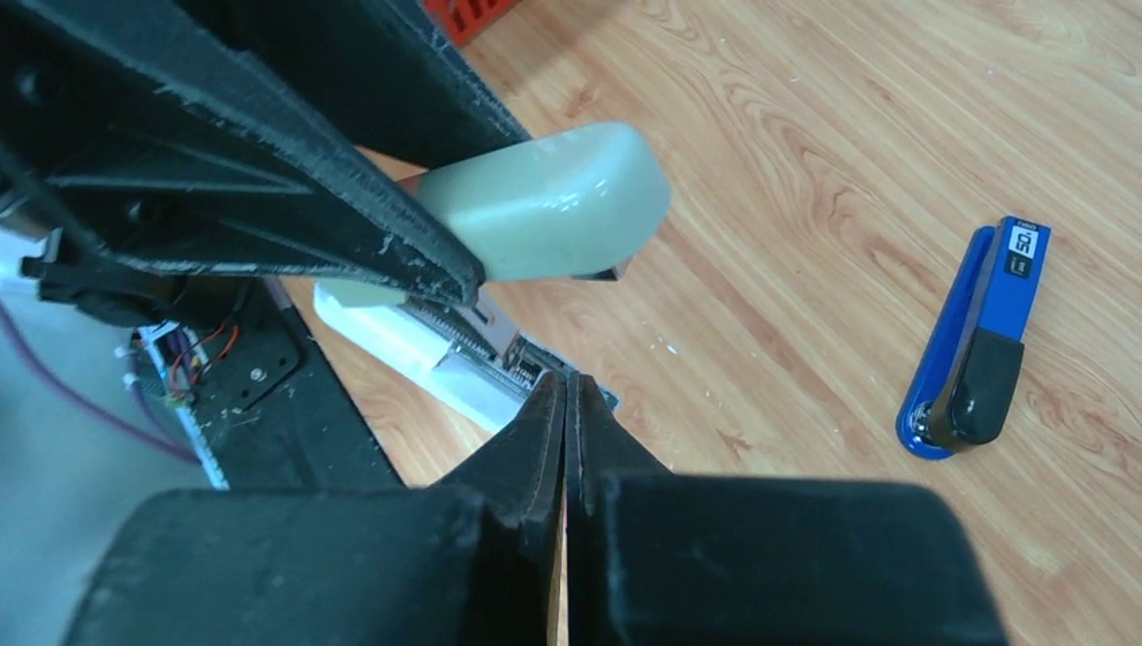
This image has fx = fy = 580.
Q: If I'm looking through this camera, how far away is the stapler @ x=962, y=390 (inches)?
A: Looks like 11.9 inches.
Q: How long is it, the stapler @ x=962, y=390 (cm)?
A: Approximately 15.0 centimeters.
